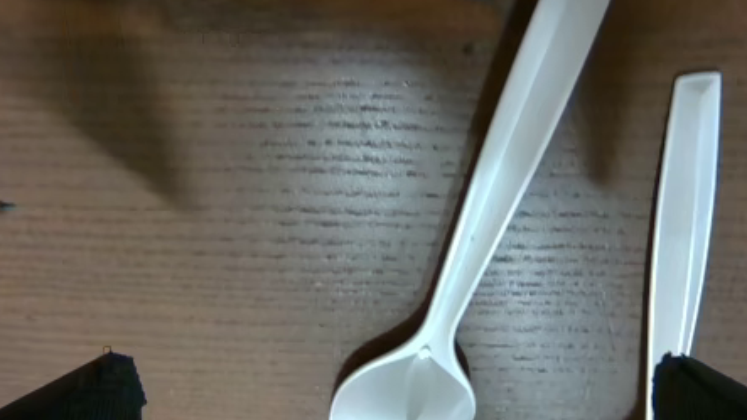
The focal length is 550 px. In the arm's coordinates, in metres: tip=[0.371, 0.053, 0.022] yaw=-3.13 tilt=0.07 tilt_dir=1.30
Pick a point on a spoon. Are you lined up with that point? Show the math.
Spoon: pixel (403, 410)
Where the gripper would land: (389, 266)
Error right in the picture ≈ 0.004 m
Error up in the picture ≈ -0.047 m
Picture right, in the arm's axes = (cos(yaw), sin(yaw)) = (cos(-3.13), sin(-3.13)) = (-1.000, -0.012)
Picture up, in the arm's axes = (-sin(yaw), cos(yaw)) = (0.012, -1.000)
Move = error right · picture right + error up · picture up = 0.004 · (-1.000, -0.012) + (-0.047) · (0.012, -1.000) = (-0.005, 0.047) m
Goal = tip + move = (0.371, 0.053) + (-0.005, 0.047) = (0.366, 0.100) m
Length of the move = √((-0.005)² + 0.047²) = 0.047 m
Lined up (within 0.02 m)? 0.047 ≥ 0.02, so no
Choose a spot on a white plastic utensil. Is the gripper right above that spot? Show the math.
White plastic utensil: pixel (692, 142)
Where the gripper would land: (389, 266)
Error right in the picture ≈ 0.058 m
Error up in the picture ≈ 0.032 m
Picture right, in the arm's axes = (cos(yaw), sin(yaw)) = (cos(-3.13), sin(-3.13)) = (-1.000, -0.012)
Picture up, in the arm's axes = (-sin(yaw), cos(yaw)) = (0.012, -1.000)
Move = error right · picture right + error up · picture up = 0.058 · (-1.000, -0.012) + 0.032 · (0.012, -1.000) = (-0.058, -0.033) m
Goal = tip + move = (0.371, 0.053) + (-0.058, -0.033) = (0.313, 0.020) m
Length of the move = √((-0.058)² + (-0.033)²) = 0.067 m
Lined up (within 0.02 m)? 0.067 ≥ 0.02, so no
